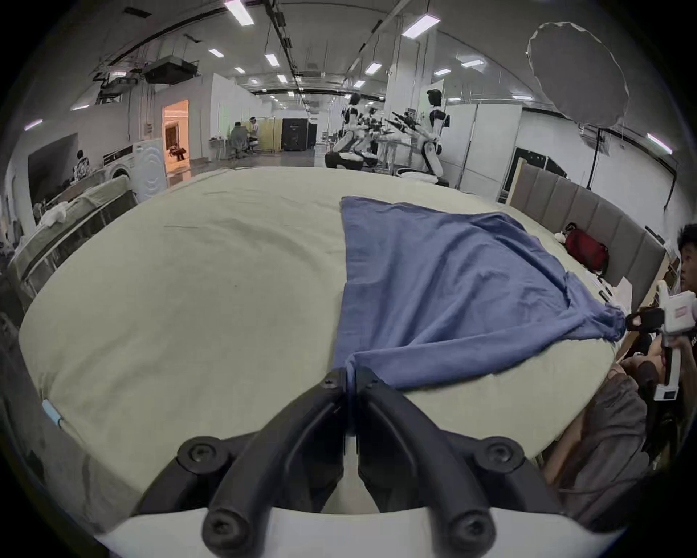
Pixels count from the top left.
point-to-point distance the point at (500, 375)–the point at (379, 240) (metres): 0.24
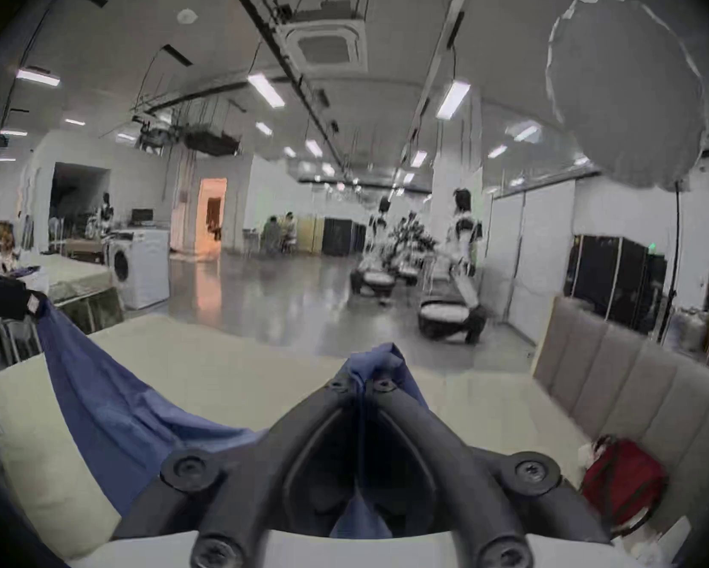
point-to-point distance the point at (287, 336)–the point at (519, 186) (metres): 9.69
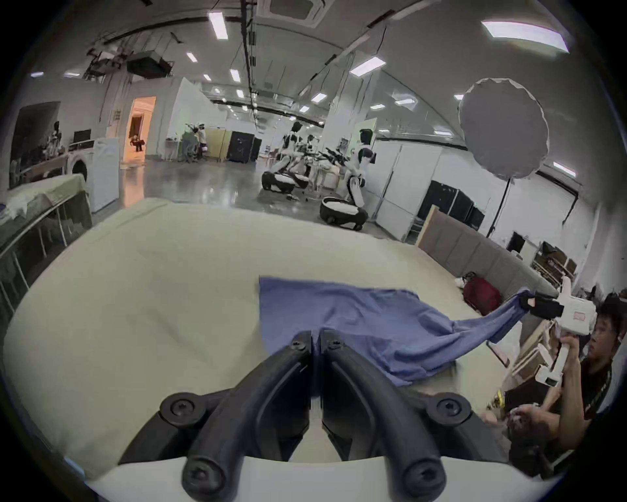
point-to-point distance the point at (187, 321)–the point at (454, 125) (metres): 9.92
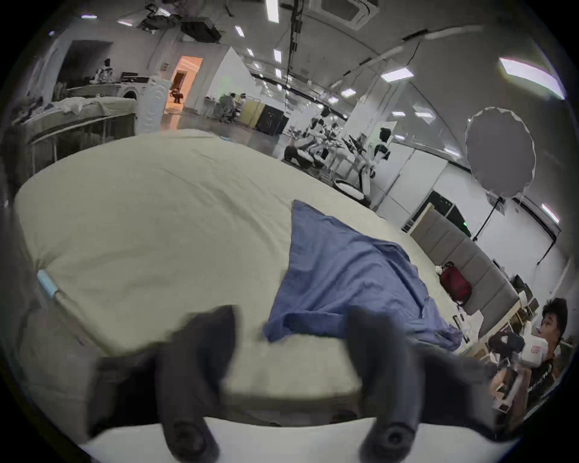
point-to-point distance the point at (291, 315)–the point at (393, 218) (metres): 3.38
